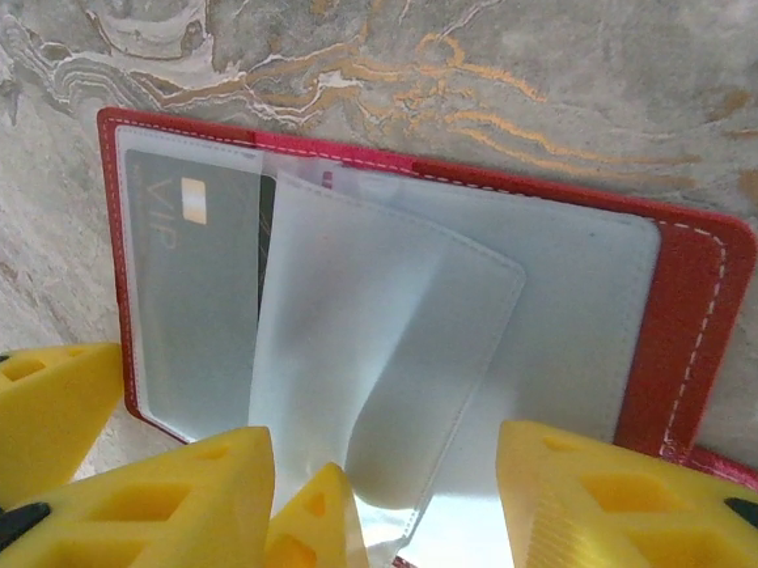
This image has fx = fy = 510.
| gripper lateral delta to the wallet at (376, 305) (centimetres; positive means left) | 0.2 |
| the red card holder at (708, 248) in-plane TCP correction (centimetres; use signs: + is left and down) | -5.1, -3.8 |
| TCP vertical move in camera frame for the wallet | up |
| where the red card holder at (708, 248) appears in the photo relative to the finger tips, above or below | above |
